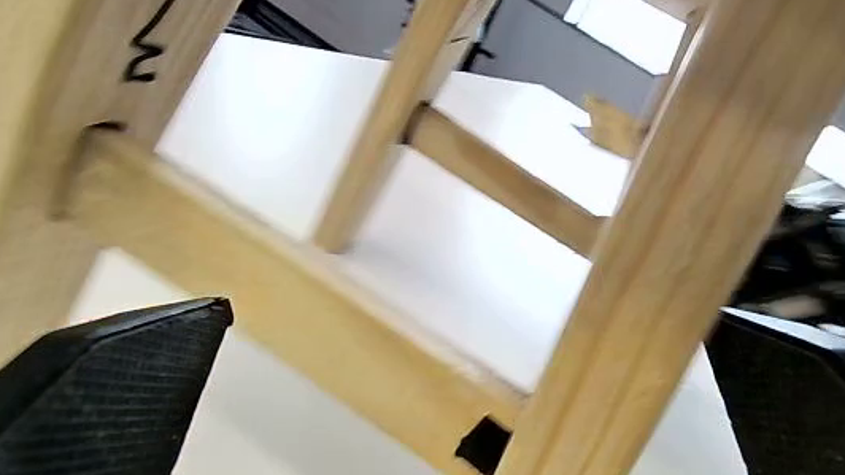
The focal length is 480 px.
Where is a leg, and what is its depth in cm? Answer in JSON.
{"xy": [682, 254], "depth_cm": 7.4}
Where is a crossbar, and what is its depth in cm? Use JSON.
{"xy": [286, 318], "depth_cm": 10.9}
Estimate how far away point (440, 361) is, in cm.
10.2
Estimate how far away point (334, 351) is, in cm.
10.7
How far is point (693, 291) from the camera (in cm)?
7.6
